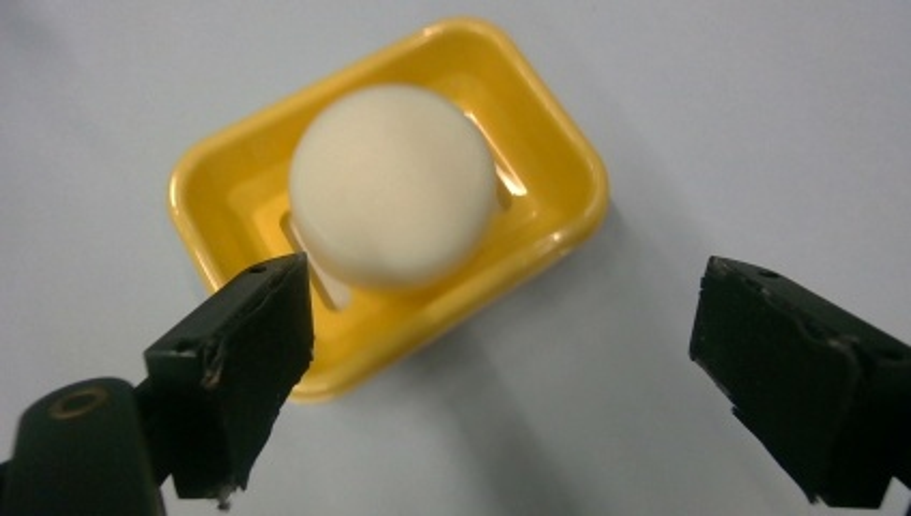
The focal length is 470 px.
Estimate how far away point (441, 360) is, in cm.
17.5
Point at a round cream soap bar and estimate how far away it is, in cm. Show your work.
Location: (394, 173)
Edge pixels: (291, 187), (495, 187)
Apparent span = 495 - 291 = 204 px
Real span ≈ 6.2 cm
Depth = focal length * real span / apparent span = 470 * 6.2 / 204 = 14.3 cm
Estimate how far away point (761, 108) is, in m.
0.209
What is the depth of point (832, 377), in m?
0.063
